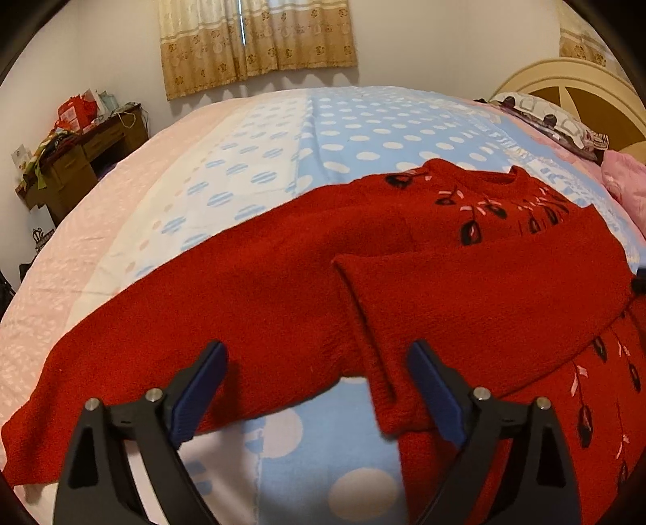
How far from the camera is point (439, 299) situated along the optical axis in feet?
0.415

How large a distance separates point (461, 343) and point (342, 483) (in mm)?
90

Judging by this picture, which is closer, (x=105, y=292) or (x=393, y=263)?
(x=393, y=263)

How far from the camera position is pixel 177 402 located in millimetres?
63

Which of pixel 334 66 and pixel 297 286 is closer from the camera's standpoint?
pixel 297 286

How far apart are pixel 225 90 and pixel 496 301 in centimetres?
219.8

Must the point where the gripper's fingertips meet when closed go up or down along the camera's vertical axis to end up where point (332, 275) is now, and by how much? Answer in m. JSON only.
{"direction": "up", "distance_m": 0.035}

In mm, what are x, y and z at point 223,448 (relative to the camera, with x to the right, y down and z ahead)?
(-45, 84, 93)

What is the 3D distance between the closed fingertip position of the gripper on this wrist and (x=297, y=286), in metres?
0.035

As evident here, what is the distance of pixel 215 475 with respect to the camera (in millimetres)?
82

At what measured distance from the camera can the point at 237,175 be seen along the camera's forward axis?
28.1 centimetres

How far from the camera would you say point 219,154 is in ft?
1.137

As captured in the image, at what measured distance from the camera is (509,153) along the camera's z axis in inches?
12.59

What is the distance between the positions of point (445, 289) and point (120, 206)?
1.346 feet

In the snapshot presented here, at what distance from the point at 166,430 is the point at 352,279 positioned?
0.115 metres

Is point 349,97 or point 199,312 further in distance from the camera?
point 349,97

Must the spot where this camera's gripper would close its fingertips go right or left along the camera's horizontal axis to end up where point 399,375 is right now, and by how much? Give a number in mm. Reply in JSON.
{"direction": "right", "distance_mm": 38}

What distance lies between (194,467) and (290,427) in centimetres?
5.7

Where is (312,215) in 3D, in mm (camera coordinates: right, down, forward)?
(-3, -47, 190)

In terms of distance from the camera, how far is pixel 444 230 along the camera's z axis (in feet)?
0.549

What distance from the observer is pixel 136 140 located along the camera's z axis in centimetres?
142.7

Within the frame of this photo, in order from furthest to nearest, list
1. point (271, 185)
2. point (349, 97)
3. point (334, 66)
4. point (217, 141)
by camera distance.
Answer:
point (334, 66)
point (349, 97)
point (217, 141)
point (271, 185)

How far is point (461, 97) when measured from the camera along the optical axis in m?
1.477

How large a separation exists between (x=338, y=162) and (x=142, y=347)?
0.275 metres

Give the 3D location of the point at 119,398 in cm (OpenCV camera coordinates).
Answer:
(-11.7, 7.3, 9.8)

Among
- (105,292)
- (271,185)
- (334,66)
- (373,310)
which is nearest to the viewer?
(373,310)

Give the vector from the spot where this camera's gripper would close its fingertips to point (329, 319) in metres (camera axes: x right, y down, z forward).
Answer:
(0.008, -0.011, 0.000)
